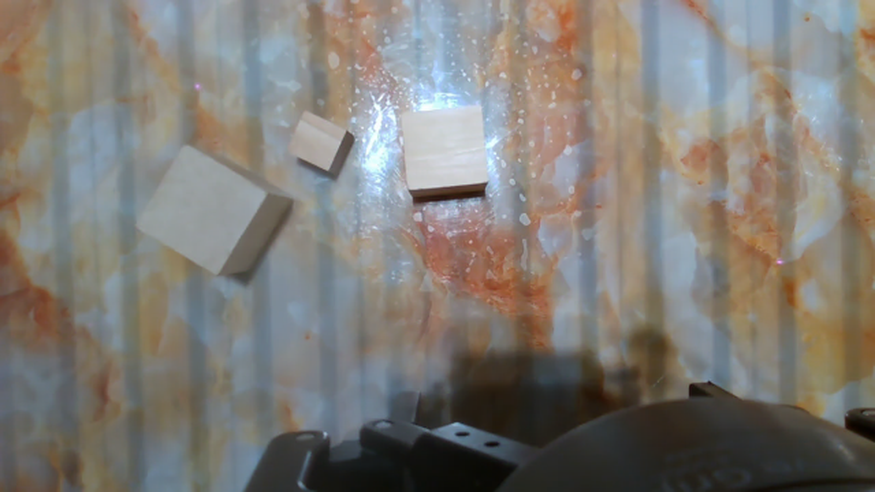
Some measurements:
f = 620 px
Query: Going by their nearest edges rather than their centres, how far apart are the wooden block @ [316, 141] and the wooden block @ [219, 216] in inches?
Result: 0.9 inches
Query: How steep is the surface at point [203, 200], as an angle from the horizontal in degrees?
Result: 1 degree
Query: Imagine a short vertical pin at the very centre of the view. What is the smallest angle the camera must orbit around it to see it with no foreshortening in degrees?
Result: 89 degrees
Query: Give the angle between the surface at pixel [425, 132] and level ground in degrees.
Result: 2 degrees
